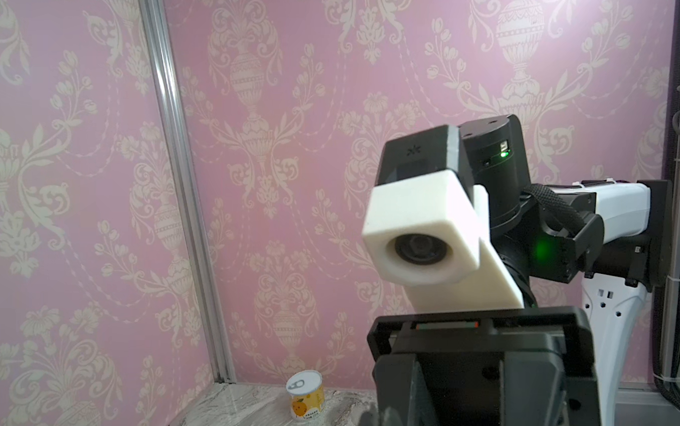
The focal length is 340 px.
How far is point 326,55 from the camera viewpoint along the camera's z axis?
715mm

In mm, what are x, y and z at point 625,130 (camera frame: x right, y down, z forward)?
(513, -138, 554)

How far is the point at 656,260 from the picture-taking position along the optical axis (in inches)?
13.88

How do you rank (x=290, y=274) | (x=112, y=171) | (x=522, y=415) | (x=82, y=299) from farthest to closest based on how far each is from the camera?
(x=290, y=274) → (x=112, y=171) → (x=82, y=299) → (x=522, y=415)

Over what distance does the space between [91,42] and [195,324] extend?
0.587 meters

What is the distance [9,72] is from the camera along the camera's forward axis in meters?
0.580

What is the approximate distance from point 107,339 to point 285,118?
0.527 meters

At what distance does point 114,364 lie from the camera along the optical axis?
68.7 cm

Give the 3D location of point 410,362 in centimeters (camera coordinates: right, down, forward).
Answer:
(3.1, 6.1, 14.1)

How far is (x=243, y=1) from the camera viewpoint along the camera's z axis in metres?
0.754

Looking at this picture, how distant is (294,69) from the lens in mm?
742

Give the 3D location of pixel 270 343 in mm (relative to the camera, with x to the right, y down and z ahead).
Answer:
(-174, 318, 887)

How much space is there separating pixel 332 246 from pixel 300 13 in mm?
454

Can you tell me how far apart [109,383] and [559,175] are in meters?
0.926

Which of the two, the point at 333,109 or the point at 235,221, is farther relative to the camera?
the point at 235,221

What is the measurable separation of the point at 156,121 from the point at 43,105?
0.702 ft

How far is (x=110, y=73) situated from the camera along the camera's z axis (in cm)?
72.4

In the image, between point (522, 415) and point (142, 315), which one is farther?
point (142, 315)

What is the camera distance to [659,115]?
1.750ft

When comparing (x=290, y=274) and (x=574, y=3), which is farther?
(x=290, y=274)

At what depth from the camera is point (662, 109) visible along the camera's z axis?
0.531 metres

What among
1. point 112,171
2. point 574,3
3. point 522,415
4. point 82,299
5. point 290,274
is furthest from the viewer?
point 290,274

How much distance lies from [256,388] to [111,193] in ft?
1.642
